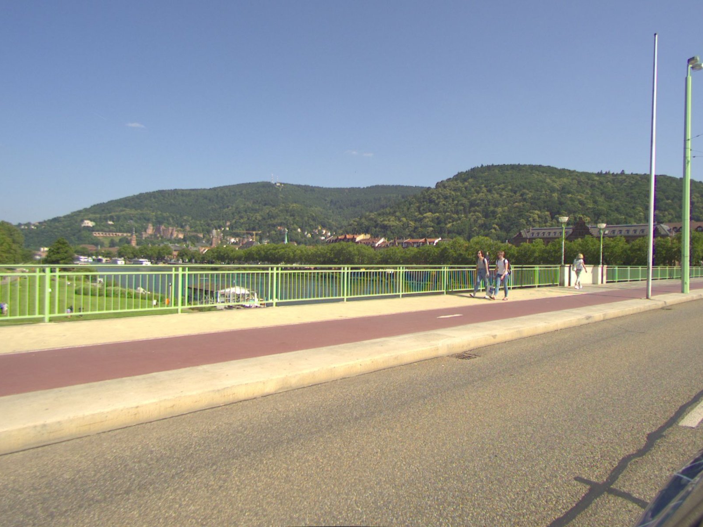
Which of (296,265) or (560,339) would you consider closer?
(560,339)

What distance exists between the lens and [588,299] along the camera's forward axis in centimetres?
1540

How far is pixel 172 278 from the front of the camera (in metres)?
9.34

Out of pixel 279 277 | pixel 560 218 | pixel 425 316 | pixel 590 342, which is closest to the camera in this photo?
pixel 590 342

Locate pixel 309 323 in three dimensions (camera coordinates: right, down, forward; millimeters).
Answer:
(-849, 1151, 8644)

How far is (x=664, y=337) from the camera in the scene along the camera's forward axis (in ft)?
29.9

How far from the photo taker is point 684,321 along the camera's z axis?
11772 mm

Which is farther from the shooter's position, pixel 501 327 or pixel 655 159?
pixel 655 159

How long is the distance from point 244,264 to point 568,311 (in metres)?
8.56

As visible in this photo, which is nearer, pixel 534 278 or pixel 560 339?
pixel 560 339

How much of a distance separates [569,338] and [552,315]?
2.19 metres

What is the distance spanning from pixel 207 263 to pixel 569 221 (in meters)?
19.5

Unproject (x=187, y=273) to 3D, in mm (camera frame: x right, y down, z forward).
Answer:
(-3655, 221, 9582)

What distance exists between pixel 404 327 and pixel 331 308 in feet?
9.95

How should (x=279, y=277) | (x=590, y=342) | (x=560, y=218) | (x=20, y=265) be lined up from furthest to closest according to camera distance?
(x=560, y=218), (x=279, y=277), (x=590, y=342), (x=20, y=265)

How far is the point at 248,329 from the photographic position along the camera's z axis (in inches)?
306

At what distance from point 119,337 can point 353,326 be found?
13.3ft

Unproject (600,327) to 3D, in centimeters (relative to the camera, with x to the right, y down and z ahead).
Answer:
(586, 145, 1049)

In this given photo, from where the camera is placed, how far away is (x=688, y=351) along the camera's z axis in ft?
25.0

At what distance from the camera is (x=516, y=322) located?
966cm

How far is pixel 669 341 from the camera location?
863 centimetres

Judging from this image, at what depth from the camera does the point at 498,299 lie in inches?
569

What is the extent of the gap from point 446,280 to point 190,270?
9.57 meters
